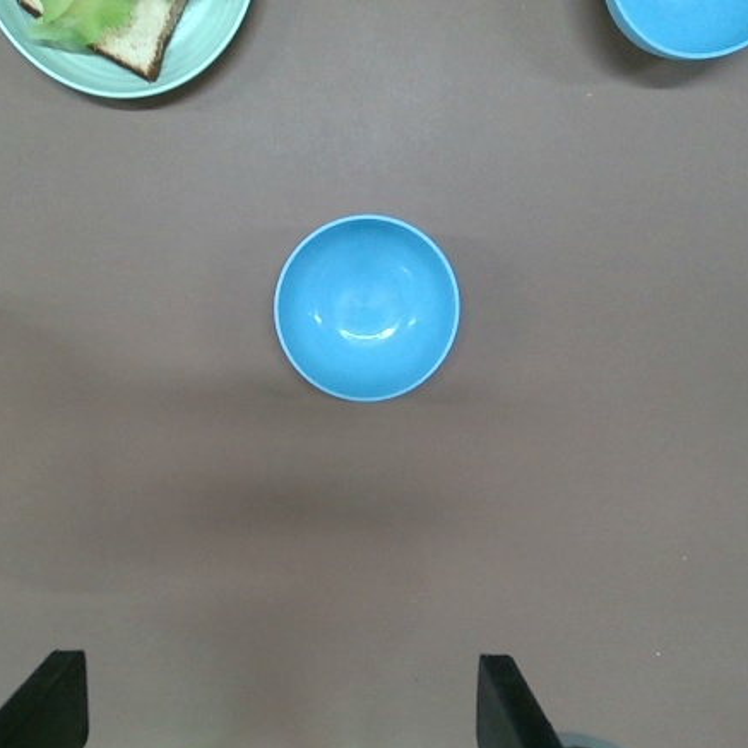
Question: Is the blue bowl seen at (365, 308) small enough across to fit a 7 centimetres opening?
Answer: no

